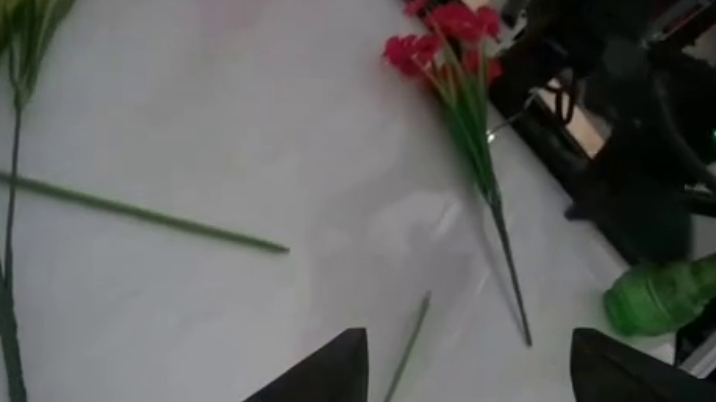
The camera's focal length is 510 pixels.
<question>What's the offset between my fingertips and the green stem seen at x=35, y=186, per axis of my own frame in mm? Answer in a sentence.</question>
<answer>Move the gripper 202 mm to the left, 7 mm up and 146 mm forward.</answer>
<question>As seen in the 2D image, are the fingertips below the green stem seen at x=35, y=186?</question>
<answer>Yes.</answer>
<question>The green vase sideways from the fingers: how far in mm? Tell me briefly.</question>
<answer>Looks like 218 mm to the right.</answer>
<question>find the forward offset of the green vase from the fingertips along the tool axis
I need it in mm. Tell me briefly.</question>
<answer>357 mm ahead.</answer>
